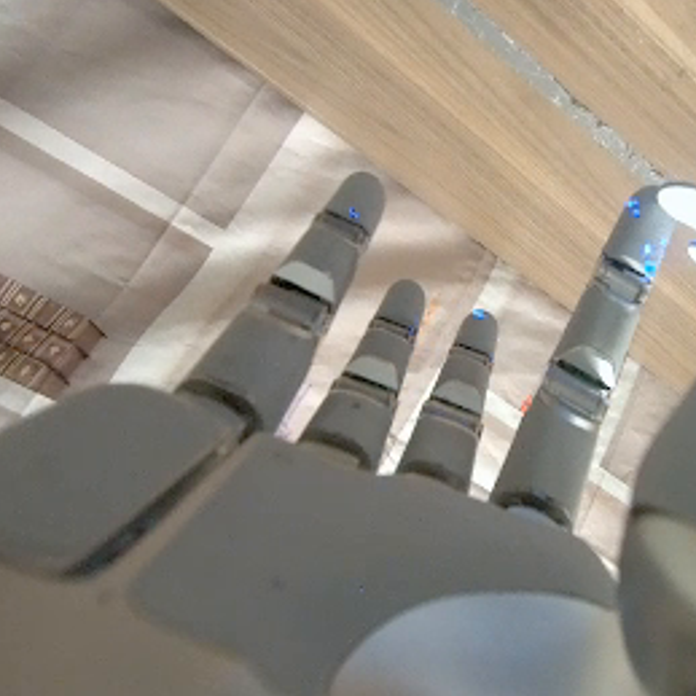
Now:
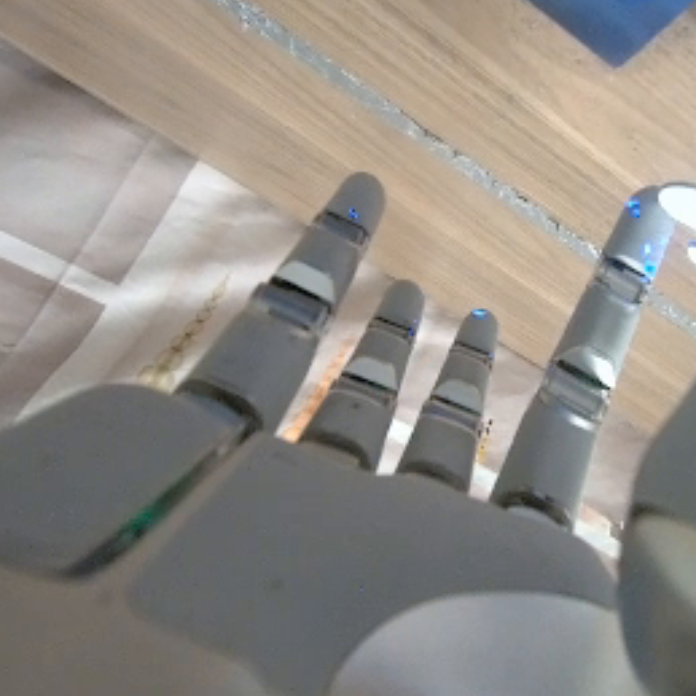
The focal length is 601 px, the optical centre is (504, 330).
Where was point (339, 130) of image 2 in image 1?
[476, 92]
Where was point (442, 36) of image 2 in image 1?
[628, 6]
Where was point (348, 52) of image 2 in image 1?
[516, 16]
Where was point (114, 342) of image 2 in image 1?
[219, 284]
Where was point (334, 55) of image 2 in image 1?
[500, 17]
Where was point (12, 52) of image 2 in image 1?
out of view
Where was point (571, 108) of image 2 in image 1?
out of view
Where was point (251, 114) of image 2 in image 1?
[382, 70]
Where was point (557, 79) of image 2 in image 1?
out of view
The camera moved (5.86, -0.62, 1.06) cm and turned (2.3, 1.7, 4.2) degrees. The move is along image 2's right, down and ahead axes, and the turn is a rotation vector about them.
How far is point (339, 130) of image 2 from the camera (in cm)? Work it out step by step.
In image 1: (476, 92)
Lens distortion: small, but non-square pixels can throw off triangulation
Estimated depth ≈ 34.2 cm
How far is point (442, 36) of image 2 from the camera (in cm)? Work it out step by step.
In image 1: (628, 6)
Lens distortion: small, but non-square pixels can throw off triangulation
Estimated depth ≈ 23.6 cm
